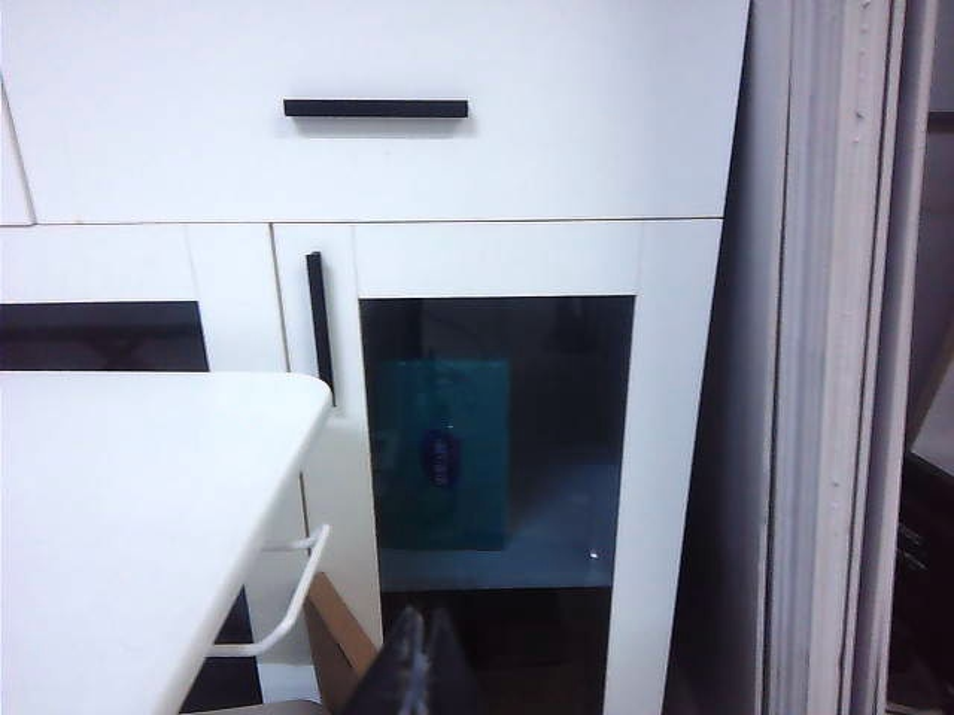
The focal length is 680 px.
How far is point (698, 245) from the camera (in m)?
0.621
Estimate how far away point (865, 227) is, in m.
0.473
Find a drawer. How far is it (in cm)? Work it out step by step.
Pixel: (146, 103)
Edge pixels: (12, 110), (734, 110)
Size in the image = 734 - 12 = 722 px
Actual size: about 60.0 cm
Distance = focal length * actual size / size in the image = 680 * 60.0 / 722 = 56.5 cm
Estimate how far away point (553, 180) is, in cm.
59.5
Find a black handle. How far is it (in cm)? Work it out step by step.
Pixel: (295, 107)
Edge pixels: (285, 108), (467, 109)
Size in the image = sqrt((467 - 285)^2 + (109 - 108)^2) = 182 px
Actual size: about 14.8 cm
Distance = focal length * actual size / size in the image = 680 * 14.8 / 182 = 55.3 cm
